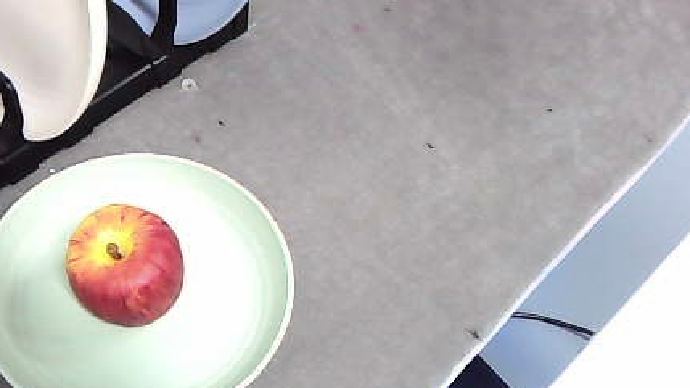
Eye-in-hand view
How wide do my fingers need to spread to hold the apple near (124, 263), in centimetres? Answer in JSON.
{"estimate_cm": 6.8}

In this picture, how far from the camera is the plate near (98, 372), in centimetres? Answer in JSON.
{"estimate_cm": 45.9}

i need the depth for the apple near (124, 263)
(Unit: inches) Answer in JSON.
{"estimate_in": 16.9}

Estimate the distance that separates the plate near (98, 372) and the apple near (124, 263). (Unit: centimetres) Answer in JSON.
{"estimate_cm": 7.8}

